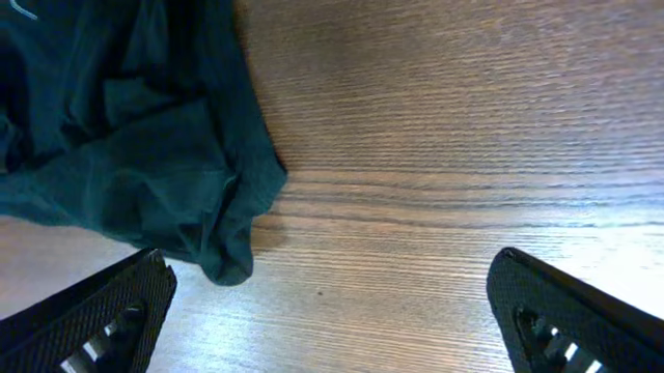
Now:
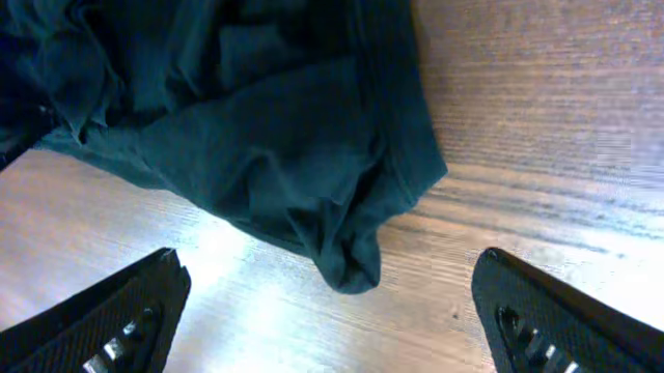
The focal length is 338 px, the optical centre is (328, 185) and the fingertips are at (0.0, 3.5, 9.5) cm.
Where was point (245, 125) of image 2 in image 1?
[123, 156]
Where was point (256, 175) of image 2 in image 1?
[142, 197]
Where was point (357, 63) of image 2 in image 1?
[211, 102]
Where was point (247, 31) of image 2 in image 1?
[123, 82]
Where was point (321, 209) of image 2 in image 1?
[200, 220]
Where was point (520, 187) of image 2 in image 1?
[340, 183]
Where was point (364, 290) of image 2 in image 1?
[240, 280]
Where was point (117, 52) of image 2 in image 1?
[14, 104]
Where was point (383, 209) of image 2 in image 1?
[244, 212]
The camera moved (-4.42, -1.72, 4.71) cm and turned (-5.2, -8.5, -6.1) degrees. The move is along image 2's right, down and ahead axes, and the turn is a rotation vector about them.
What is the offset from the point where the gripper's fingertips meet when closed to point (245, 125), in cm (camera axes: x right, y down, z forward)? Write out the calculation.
Match in image 1: (123, 156)
Lens distortion: small
Without the rotation = (123, 156) rotated by (5.2, 8.5, 6.1) degrees = (189, 110)
Parallax in x = 189 − 245 = -56 px
Pixels from centre = 189 − 328 = -139 px
Depth = (focal length × move right − pixels from centre × move ahead) ÷ parallax = (338 × (-4.42) − (-139) × 4.71) ÷ (-56) = (-1493.96 − (-654.69)) ÷ (-56) = -839.27 ÷ (-56) = 15.0 cm
Right of the camera = (x − centre x) × depth ÷ focal length = (245 − 328) × 15.0 ÷ 338 = -3.7 cm
Down from the camera = (y − centre y) × depth ÷ focal length = (125 − 185) × 15.0 ÷ 338 = -2.7 cm
Offset = (right, down, depth) − fingertips = (-3.7, -2.7, 15.0) − (0.0, 3.5, 9.5) = (-3.7, -6.2, 5.5) cm
Between the fingers? no
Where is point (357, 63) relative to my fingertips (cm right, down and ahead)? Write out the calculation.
Match in image 1: (211, 102)
Lens distortion: small
Without the rotation = (211, 102) rotated by (5.2, 8.5, 6.1) degrees = (273, 63)
Parallax in x = 273 − 357 = -84 px
Pixels from centre = 273 − 328 = -55 px
Depth = (focal length × move right − pixels from centre × move ahead) ÷ parallax = (338 × (-4.42) − (-55) × 4.71) ÷ (-84) = (-1493.96 − (-259.05)) ÷ (-84) = -1234.91 ÷ (-84) = 14.7 cm
Right of the camera = (x − centre x) × depth ÷ focal length = (357 − 328) × 14.7 ÷ 338 = 1.3 cm
Down from the camera = (y − centre y) × depth ÷ focal length = (63 − 185) × 14.7 ÷ 338 = -5.3 cm
Offset = (right, down, depth) − fingertips = (1.3, -5.3, 14.7) − (0.0, 3.5, 9.5) = (1.3, -8.8, 5.2) cm
Between the fingers? no
